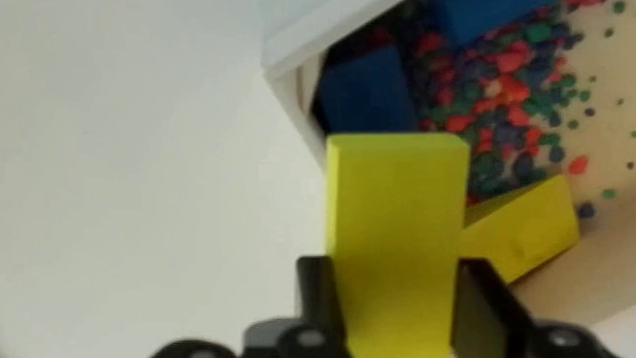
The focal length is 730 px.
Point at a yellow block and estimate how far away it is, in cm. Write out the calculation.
Position in the image: (396, 172)
Edges: (332, 260), (456, 262)
Apparent span = √((456 - 332)² + (262 - 260)²) = 124 px
Actual span ≈ 2.6 cm
Depth = focal length · actual span / apparent span = 730 · 2.6 / 124 = 15.3 cm
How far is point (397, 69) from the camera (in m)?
0.245
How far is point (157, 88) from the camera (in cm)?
27.0
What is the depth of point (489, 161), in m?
0.273
